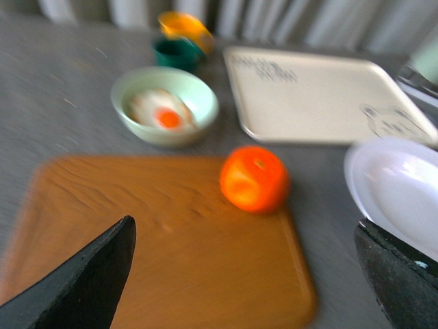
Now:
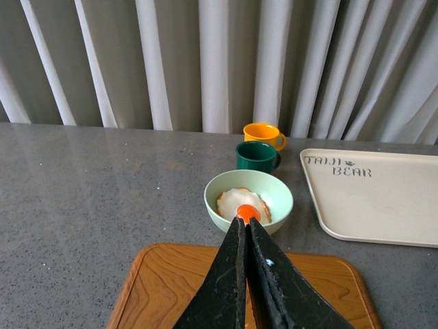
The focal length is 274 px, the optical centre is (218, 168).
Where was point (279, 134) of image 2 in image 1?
[202, 28]
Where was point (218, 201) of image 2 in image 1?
[132, 104]
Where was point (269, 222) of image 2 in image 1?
[193, 128]
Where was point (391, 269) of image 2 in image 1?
[302, 166]
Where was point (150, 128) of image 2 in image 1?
[41, 14]
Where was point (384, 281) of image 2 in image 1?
[296, 176]
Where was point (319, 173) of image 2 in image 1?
[244, 74]
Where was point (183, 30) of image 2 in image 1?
out of view
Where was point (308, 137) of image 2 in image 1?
[236, 34]
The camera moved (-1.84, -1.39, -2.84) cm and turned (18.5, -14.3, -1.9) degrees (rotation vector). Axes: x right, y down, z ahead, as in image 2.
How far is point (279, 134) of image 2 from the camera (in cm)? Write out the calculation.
In image 1: (202, 28)
Lens distortion: small
Without the rotation = (202, 28) rotated by (-18.5, 14.3, 1.9) degrees = (273, 126)
Disparity in y = 126 - 134 = -8 px, too small to triangulate
Depth: about 59.1 cm
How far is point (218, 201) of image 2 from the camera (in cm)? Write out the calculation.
In image 1: (132, 104)
Lens distortion: small
Without the rotation = (132, 104) rotated by (-18.5, 14.3, 1.9) degrees = (205, 193)
Disparity in x = 205 - 218 = -13 px
Pixels from centre = 205 - 218 = -13 px
Depth = (focal length * move right - pixels from centre * move ahead) / disparity = (274 * (-1.84) - (-13) * (-2.84)) / (-13) = (-504.16 - 36.92) / (-13) = -541.08 / (-13) = 41.6 cm
